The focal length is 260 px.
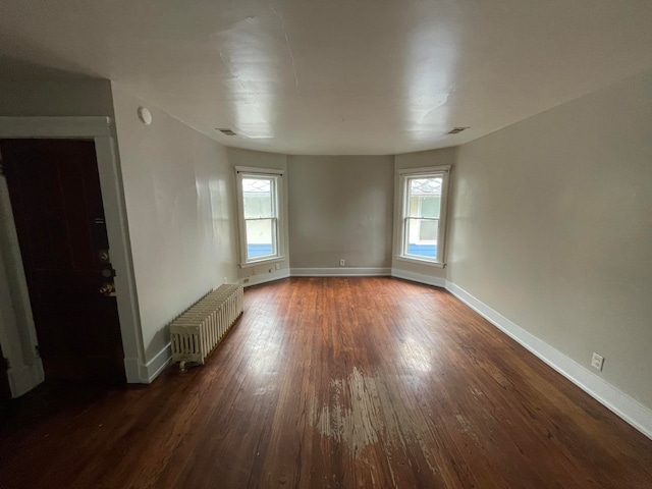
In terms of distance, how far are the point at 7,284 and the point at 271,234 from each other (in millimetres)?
3438

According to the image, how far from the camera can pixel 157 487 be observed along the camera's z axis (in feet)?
4.67

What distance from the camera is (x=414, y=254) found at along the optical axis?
5.21 metres

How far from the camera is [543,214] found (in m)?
2.56

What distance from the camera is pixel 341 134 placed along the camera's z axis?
11.2 feet

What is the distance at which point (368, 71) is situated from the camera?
1722mm

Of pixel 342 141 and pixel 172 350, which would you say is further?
pixel 342 141

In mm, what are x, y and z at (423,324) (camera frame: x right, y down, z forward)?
(1250, 1027, 3328)

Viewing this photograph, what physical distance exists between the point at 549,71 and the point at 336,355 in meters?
2.83

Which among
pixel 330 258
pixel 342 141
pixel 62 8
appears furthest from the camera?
pixel 330 258

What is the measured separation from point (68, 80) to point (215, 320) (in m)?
2.29

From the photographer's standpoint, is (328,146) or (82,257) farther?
(328,146)

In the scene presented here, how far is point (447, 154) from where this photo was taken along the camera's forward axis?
14.4 ft

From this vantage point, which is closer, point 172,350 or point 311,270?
point 172,350

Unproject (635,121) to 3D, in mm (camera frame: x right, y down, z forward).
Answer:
(2151, -854, 1803)

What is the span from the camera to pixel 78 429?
1.79 metres

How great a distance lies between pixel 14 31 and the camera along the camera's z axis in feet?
4.25

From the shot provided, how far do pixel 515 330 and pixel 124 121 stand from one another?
4278 mm

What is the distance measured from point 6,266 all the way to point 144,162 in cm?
133

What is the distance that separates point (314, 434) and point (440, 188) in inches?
165

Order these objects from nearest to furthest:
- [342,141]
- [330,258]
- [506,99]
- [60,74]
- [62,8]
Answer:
[62,8], [60,74], [506,99], [342,141], [330,258]

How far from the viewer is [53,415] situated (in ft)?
6.24

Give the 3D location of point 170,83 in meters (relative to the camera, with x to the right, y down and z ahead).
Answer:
(-1.13, -1.18, 1.89)
